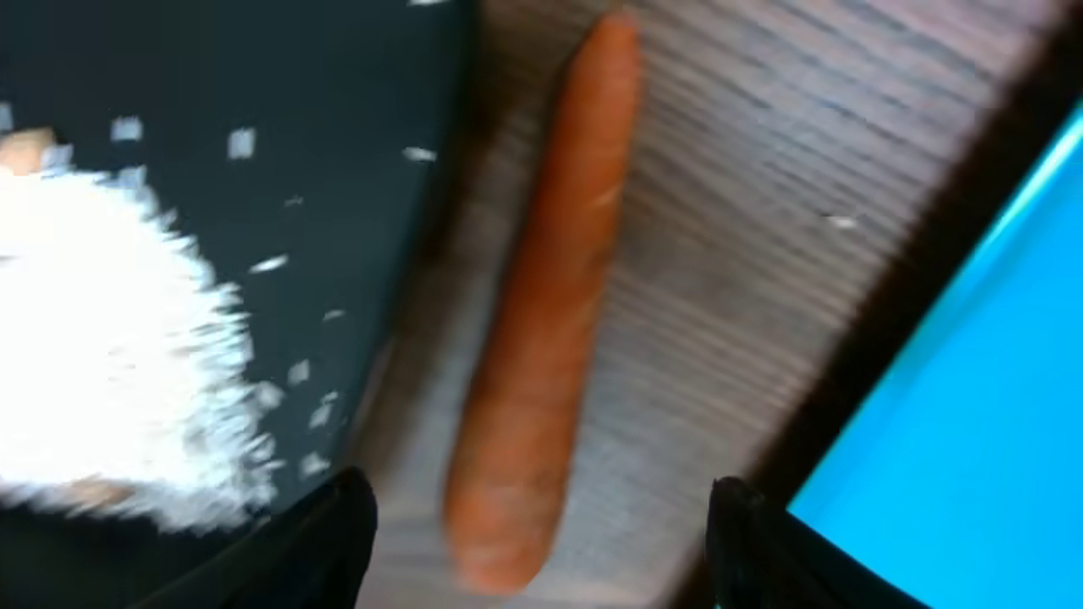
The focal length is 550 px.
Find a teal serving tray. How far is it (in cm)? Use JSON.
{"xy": [965, 389], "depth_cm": 12.1}
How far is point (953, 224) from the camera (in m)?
0.114
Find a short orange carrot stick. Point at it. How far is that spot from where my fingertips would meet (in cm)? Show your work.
Where the fingertips would meet: at (538, 500), depth ≈ 9.5 cm
Short orange carrot stick: at (542, 322), depth ≈ 12.2 cm
Forward = object depth − fingertip depth = 12.2 − 9.5 = 2.7 cm
Right of the fingertips ≈ 0.1 cm
Down from the fingertips ≈ -3.0 cm
Total distance = √(forward² + right² + down²) = √(2.7² + 0.1² + (-3.0)²) = 4.0 cm
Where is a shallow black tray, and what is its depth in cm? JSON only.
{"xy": [339, 137], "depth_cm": 12.3}
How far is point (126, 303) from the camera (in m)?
0.138
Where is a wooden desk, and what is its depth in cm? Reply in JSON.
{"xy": [764, 153], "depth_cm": 11.6}
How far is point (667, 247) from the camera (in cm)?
12.4
